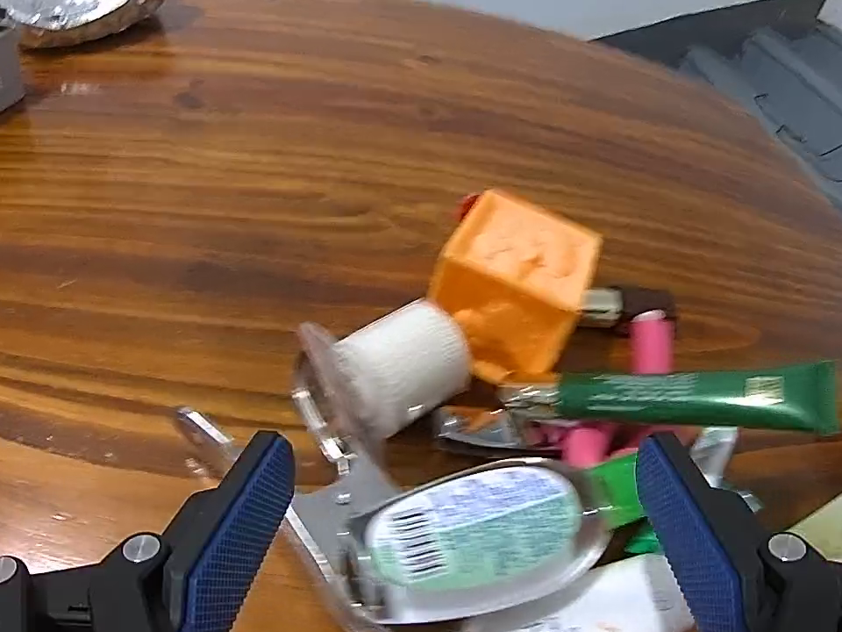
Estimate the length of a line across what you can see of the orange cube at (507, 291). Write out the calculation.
True size ≈ 5.5 cm
Endpoints: (438, 260), (576, 322)
Apparent size = sqrt((576 - 438)^2 + (322 - 260)^2) = 151 px
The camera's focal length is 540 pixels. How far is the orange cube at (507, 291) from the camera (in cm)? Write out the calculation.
Depth = focal length * true size / apparent size = 540 * 5.5 / 151 = 19.7 cm
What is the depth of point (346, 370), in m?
0.170
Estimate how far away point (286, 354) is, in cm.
20.8
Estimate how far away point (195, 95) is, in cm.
33.0
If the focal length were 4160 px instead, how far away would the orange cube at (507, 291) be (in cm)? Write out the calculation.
Depth = focal length * true size / apparent size = 4160 * 5.5 / 151 = 151.5 cm
